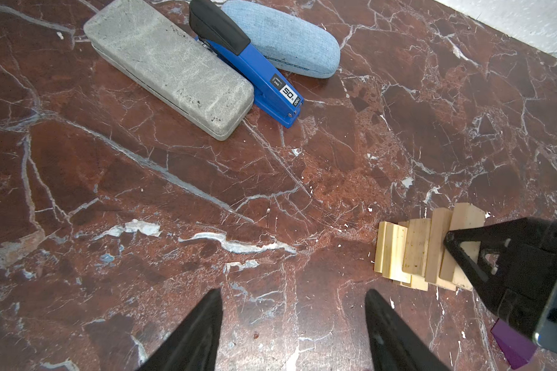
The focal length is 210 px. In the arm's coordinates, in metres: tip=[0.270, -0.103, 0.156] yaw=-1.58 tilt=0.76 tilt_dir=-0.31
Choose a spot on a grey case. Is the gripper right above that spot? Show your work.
Grey case: pixel (142, 43)
Going straight down, the gripper lands at: (256, 267)
Offset right in the picture ≈ -0.129 m
Offset up in the picture ≈ 0.209 m
Picture right, in the arm's axes = (cos(yaw), sin(yaw)) = (cos(-1.58), sin(-1.58)) = (-0.009, -1.000)
Picture up, in the arm's axes = (-sin(yaw), cos(yaw)) = (1.000, -0.009)
Move = offset right × picture right + offset up × picture up = -0.129 × (-0.009, -1.000) + 0.209 × (1.000, -0.009) = (0.210, 0.127) m
New position = tip + move = (0.270, -0.103) + (0.210, 0.127) = (0.480, 0.024) m
Distance to move = √(0.210² + 0.127²) = 0.245 m
Lined up (within 0.02 m)? 0.245 ≥ 0.02, so no
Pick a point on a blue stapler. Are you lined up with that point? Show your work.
Blue stapler: pixel (277, 98)
Going straight down, the gripper lands at: (256, 267)
Offset right in the picture ≈ 0.012 m
Offset up in the picture ≈ 0.176 m
Picture right, in the arm's axes = (cos(yaw), sin(yaw)) = (cos(-1.58), sin(-1.58)) = (-0.009, -1.000)
Picture up, in the arm's axes = (-sin(yaw), cos(yaw)) = (1.000, -0.009)
Move = offset right × picture right + offset up × picture up = 0.012 × (-0.009, -1.000) + 0.176 × (1.000, -0.009) = (0.176, -0.014) m
New position = tip + move = (0.270, -0.103) + (0.176, -0.014) = (0.446, -0.117) m
Distance to move = √(0.176² + (-0.014)²) = 0.177 m
Lined up (within 0.02 m)? 0.177 ≥ 0.02, so no
